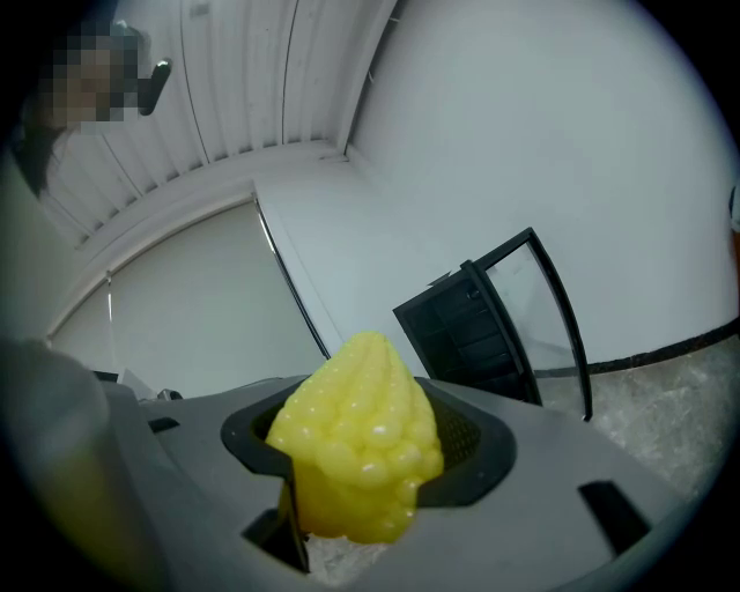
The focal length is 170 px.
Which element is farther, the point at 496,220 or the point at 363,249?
the point at 363,249

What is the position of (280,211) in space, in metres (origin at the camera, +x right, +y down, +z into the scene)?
(-0.690, -0.619, 1.186)

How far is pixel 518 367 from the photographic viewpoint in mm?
447

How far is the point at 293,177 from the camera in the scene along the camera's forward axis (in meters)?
1.338

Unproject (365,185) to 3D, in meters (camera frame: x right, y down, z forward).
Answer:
(-0.043, -1.041, 1.561)

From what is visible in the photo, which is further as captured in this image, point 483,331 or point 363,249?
point 363,249

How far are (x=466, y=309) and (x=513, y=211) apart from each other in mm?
634

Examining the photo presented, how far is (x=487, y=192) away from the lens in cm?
84.4

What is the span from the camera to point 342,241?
1.257 metres

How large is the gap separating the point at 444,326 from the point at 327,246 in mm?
926

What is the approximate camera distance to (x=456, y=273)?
1.889ft

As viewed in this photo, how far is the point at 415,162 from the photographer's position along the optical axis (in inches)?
44.18

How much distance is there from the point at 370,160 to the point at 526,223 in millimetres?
1429

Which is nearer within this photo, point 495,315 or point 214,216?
point 495,315

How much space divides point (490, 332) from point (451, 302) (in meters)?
0.263

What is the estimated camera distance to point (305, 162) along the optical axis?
1.450 meters

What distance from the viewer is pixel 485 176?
808 mm
